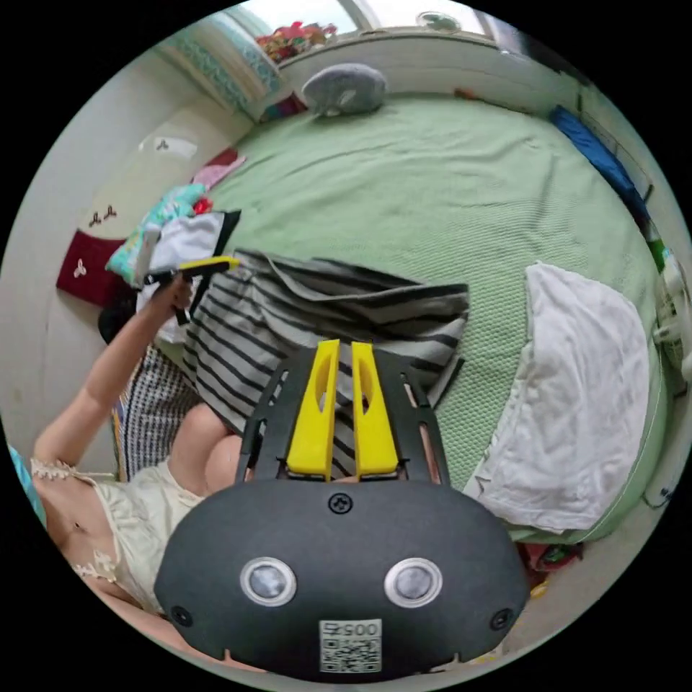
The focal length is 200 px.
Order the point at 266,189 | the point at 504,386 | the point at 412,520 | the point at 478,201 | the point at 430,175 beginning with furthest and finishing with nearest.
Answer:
the point at 266,189, the point at 430,175, the point at 478,201, the point at 504,386, the point at 412,520

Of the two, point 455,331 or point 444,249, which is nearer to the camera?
point 455,331

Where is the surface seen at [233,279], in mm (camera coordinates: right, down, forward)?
(-257, -157, 388)

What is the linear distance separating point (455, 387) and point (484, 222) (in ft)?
0.880

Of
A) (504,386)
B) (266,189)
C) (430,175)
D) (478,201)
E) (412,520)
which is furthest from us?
(266,189)

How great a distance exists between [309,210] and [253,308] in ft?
0.829

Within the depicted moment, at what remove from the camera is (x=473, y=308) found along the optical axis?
0.230 metres

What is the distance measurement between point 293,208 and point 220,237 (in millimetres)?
219

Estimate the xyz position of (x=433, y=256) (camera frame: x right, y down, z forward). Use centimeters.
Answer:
(12.4, -13.7, 26.4)

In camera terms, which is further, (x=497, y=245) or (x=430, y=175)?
(x=430, y=175)

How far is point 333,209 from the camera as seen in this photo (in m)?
0.360

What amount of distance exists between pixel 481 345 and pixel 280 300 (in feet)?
1.014

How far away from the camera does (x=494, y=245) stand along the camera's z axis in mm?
233

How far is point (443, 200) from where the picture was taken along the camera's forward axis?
0.912ft

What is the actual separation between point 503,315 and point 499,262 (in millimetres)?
83

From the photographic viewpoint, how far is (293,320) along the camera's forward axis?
0.307 m

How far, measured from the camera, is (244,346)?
1.094 ft

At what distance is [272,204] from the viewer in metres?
0.440

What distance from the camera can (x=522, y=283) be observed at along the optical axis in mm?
212

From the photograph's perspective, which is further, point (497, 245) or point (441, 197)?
point (441, 197)

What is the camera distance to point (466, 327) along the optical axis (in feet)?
0.758

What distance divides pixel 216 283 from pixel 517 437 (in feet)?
2.045

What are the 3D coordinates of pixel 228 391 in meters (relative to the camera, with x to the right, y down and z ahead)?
(-0.225, 0.076, 0.334)
